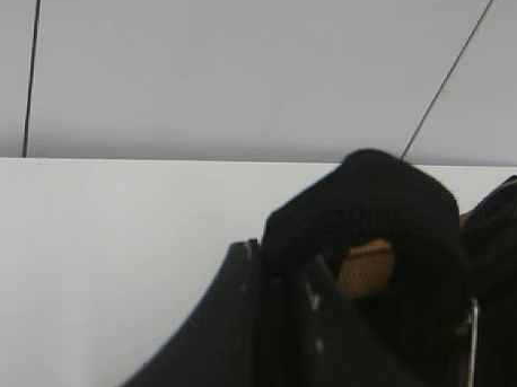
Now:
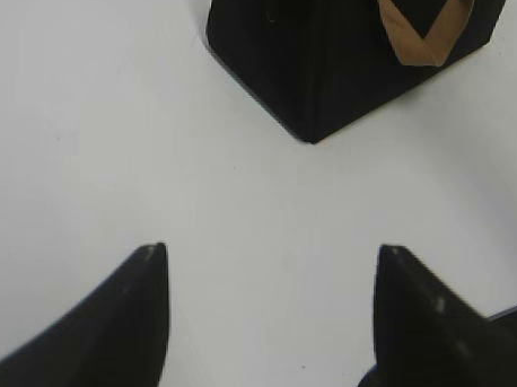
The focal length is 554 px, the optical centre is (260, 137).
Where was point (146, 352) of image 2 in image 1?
on the gripper
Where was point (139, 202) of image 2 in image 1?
out of view
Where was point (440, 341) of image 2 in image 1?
on the gripper
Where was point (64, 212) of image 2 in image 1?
out of view
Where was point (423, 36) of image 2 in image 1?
out of view
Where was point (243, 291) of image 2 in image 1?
out of view
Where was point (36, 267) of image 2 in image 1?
out of view
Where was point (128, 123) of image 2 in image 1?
out of view
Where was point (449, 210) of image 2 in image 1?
out of view
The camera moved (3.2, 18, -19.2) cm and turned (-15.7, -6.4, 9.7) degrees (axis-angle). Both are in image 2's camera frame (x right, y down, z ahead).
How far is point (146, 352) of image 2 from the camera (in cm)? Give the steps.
In image 1: it moves with the camera, so can't triangulate
Estimated depth ~ 10.0 cm
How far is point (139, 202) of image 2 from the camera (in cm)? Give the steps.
In image 1: out of view, so can't triangulate
Estimated depth ~ 40.1 cm
